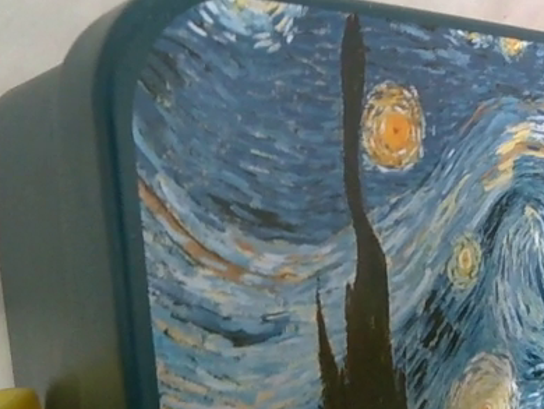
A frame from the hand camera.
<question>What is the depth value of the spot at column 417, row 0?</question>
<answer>Around 19.4 centimeters.</answer>
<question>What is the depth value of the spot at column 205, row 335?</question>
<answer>Around 6.2 centimeters.</answer>
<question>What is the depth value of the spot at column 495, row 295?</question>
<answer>Around 9.5 centimeters.</answer>
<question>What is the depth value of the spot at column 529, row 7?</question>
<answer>Around 23.6 centimeters.</answer>
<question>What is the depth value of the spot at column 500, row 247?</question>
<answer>Around 9.5 centimeters.</answer>
